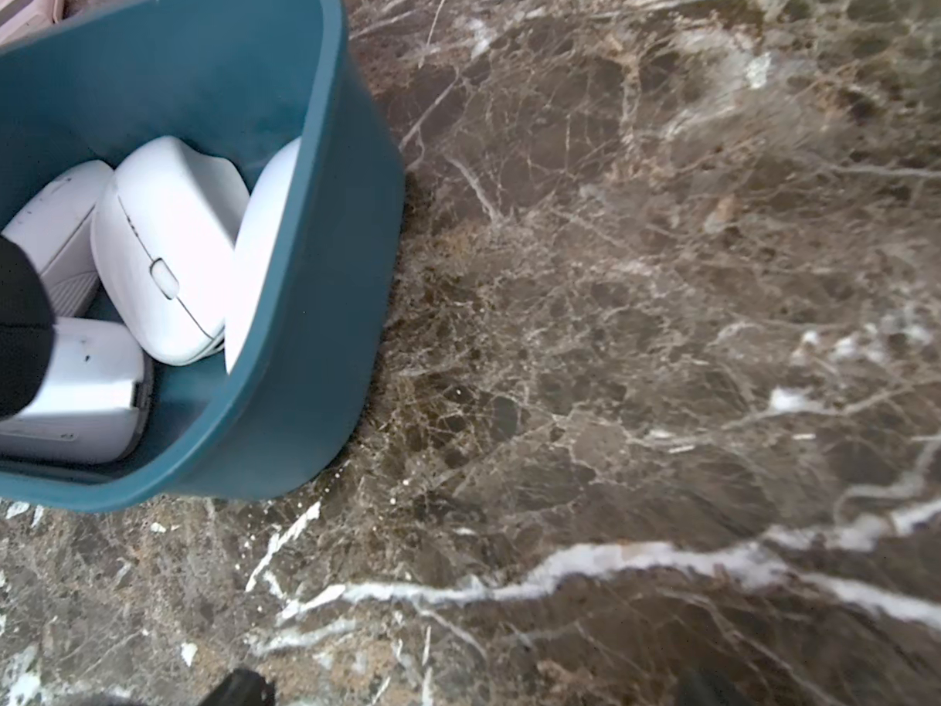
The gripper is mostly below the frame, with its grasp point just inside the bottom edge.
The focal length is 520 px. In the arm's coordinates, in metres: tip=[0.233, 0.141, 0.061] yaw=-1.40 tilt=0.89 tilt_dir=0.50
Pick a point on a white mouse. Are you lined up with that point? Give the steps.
White mouse: at (168, 214)
Going straight down, the gripper lands at: (537, 674)
Error right in the picture ≈ -0.129 m
Error up in the picture ≈ 0.147 m
Picture right, in the arm's axes = (cos(yaw), sin(yaw)) = (cos(-1.40), sin(-1.40)) = (0.170, -0.985)
Picture up, in the arm's axes = (-sin(yaw), cos(yaw)) = (0.985, 0.170)
Move = error right * picture right + error up * picture up = -0.129 * (0.170, -0.985) + 0.147 * (0.985, 0.170) = (0.123, 0.152) m
New position = tip + move = (0.233, 0.141) + (0.123, 0.152) = (0.356, 0.293) m
Length of the move = sqrt(0.123^2 + 0.152^2) = 0.196 m
Lined up (within 0.02 m)? 0.196 >= 0.02, so no
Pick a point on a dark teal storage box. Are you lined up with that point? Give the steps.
Dark teal storage box: at (215, 62)
Going straight down, the gripper lands at: (537, 674)
Error right in the picture ≈ -0.104 m
Error up in the picture ≈ 0.197 m
Picture right, in the arm's axes = (cos(yaw), sin(yaw)) = (cos(-1.40), sin(-1.40)) = (0.170, -0.985)
Picture up, in the arm's axes = (-sin(yaw), cos(yaw)) = (0.985, 0.170)
Move = error right * picture right + error up * picture up = -0.104 * (0.170, -0.985) + 0.197 * (0.985, 0.170) = (0.176, 0.136) m
New position = tip + move = (0.233, 0.141) + (0.176, 0.136) = (0.409, 0.277) m
Length of the move = sqrt(0.176^2 + 0.136^2) = 0.222 m
Lined up (within 0.02 m)? 0.222 >= 0.02, so no
